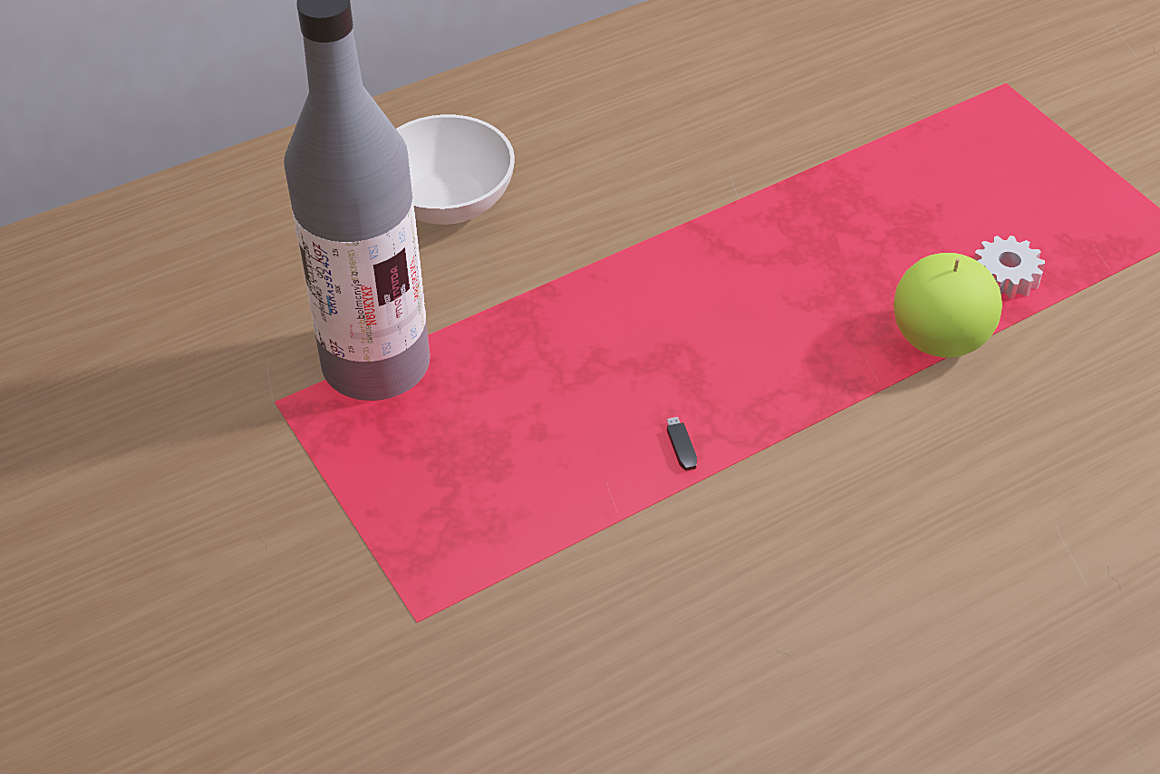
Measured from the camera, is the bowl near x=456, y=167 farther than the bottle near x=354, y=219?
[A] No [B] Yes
[B] Yes

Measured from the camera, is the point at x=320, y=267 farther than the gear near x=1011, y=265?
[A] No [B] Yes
[A] No

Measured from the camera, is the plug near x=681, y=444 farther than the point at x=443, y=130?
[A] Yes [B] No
[B] No

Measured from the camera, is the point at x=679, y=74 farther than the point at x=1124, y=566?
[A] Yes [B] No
[A] Yes

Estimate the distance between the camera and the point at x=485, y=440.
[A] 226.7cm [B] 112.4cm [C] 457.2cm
[B] 112.4cm

